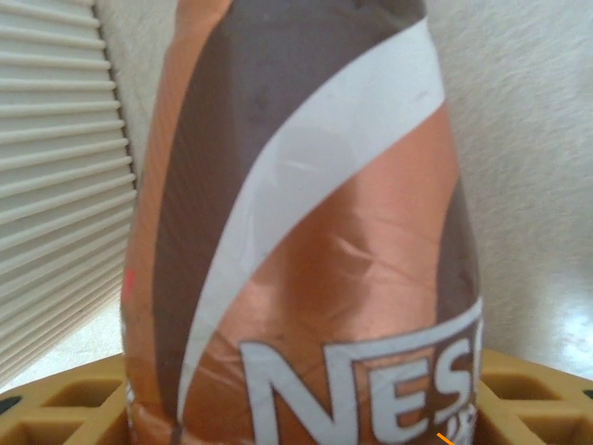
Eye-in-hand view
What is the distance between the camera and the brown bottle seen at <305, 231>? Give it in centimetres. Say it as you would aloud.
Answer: Five centimetres.
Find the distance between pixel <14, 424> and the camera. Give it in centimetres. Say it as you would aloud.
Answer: Six centimetres.
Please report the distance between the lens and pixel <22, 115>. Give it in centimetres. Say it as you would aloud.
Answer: Eight centimetres.
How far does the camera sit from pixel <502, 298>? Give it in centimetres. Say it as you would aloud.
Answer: Eight centimetres.
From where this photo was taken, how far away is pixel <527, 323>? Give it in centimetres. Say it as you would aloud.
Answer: Eight centimetres.
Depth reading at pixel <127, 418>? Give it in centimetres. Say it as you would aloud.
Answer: Six centimetres.
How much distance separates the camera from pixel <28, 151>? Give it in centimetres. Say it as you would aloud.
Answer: Eight centimetres.
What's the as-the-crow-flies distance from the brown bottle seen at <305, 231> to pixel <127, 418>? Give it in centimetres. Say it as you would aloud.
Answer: Five centimetres.
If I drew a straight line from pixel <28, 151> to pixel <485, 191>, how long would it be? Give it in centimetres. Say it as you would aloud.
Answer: Ten centimetres.
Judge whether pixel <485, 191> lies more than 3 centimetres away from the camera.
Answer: Yes.
